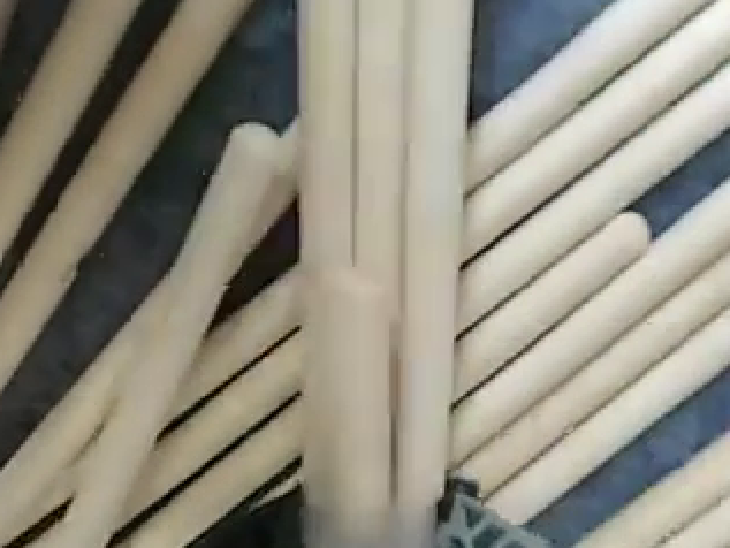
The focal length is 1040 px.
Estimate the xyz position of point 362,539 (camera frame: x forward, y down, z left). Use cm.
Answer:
(11.8, 3.1, 0.0)

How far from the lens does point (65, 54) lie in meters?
0.11

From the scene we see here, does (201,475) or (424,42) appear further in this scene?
(201,475)

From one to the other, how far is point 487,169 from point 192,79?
3.2 cm

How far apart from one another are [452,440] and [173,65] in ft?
0.17

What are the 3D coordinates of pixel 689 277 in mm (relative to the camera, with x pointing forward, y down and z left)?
(114, 0, -35)

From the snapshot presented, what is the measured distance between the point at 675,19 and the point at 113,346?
0.07 metres

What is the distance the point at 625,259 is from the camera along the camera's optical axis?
0.375 feet

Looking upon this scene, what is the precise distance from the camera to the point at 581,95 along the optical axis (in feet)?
0.36

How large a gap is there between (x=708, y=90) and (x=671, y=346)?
1.10 inches

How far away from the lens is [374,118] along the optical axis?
0.354 ft

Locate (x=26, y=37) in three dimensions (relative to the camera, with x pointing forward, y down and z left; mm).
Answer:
(114, -25, 36)

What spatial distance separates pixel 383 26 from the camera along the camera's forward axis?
0.10 meters

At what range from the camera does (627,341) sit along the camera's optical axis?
0.385ft

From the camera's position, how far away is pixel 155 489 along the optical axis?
0.13 m

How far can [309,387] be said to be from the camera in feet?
0.39

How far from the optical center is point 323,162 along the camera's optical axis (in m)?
0.11

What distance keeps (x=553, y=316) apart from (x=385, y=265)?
2.0cm
